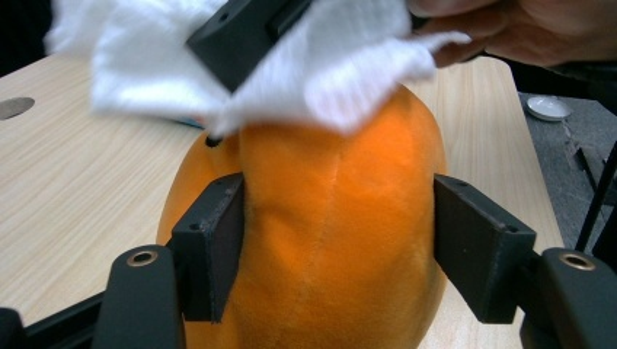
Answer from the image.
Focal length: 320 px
Not the pixel distance, the real one: how far is point (560, 144) from point (364, 105)?
Options: 113.6 inches | 408.1 inches | 215.3 inches | 60.0 inches
60.0 inches

How far is point (156, 194) located from point (454, 117)?
Options: 5.0 inches | 10.6 inches
10.6 inches

I'd like the distance from the camera to point (364, 105).
Options: 3.2 inches | 6.1 inches | 22.8 inches | 11.8 inches
3.2 inches

